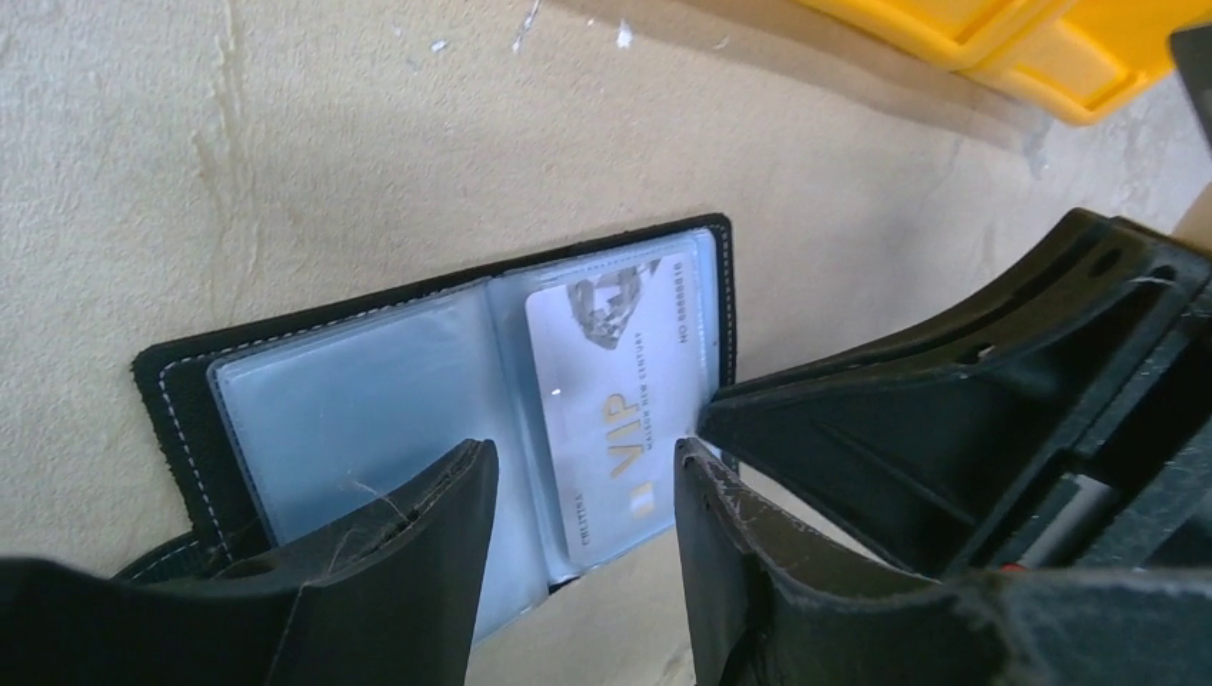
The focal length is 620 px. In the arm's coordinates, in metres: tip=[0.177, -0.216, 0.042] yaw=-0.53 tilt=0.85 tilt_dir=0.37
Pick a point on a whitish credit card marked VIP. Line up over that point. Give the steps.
Whitish credit card marked VIP: at (615, 402)
Spot straight below the gripper: (534, 426)
Gap right in the picture ≈ 0.026 m
Gap up in the picture ≈ 0.003 m
Picture right, in the arm's axes = (cos(yaw), sin(yaw)) = (cos(-0.53), sin(-0.53)) = (0.863, -0.506)
Picture up, in the arm's axes = (-sin(yaw), cos(yaw)) = (0.506, 0.863)
Move = gap right × picture right + gap up × picture up = 0.026 × (0.863, -0.506) + 0.003 × (0.506, 0.863) = (0.024, -0.011) m
Goal = tip + move = (0.177, -0.216) + (0.024, -0.011) = (0.201, -0.227) m
Distance to move = √(0.024² + (-0.011)²) = 0.026 m
Lined up to begin with (within 0.02 m)? 0.026 ≥ 0.02, so no
